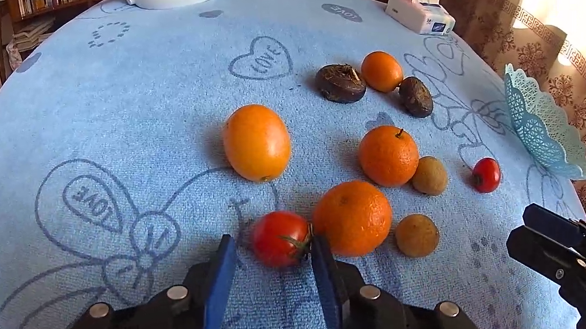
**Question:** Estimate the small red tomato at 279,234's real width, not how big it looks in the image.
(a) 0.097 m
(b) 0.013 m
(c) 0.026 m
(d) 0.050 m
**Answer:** c

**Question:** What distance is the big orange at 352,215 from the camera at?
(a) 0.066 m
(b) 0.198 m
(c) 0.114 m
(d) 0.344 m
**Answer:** c

